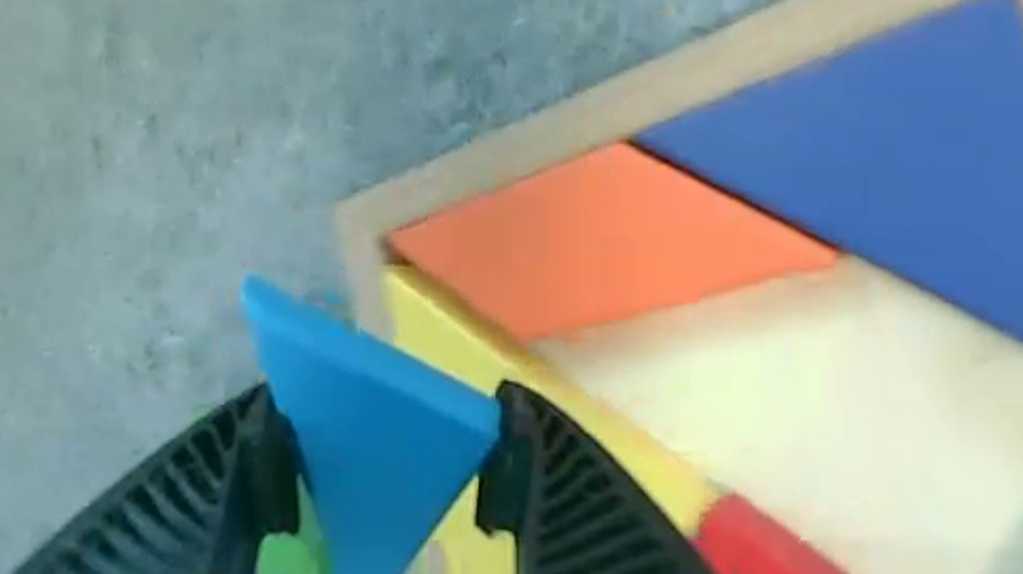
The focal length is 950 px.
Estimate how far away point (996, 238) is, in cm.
10.9
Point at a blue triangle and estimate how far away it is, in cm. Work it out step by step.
Location: (395, 435)
Opposite edges: (301, 453), (472, 391)
Size in the image = √((472 - 301)² + (453 - 391)²) = 182 px
Actual size ≈ 2.3 cm
Depth = focal length × actual size / size in the image = 950 × 2.3 / 182 = 12.0 cm
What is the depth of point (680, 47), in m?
0.14
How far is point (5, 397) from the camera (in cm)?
29.6
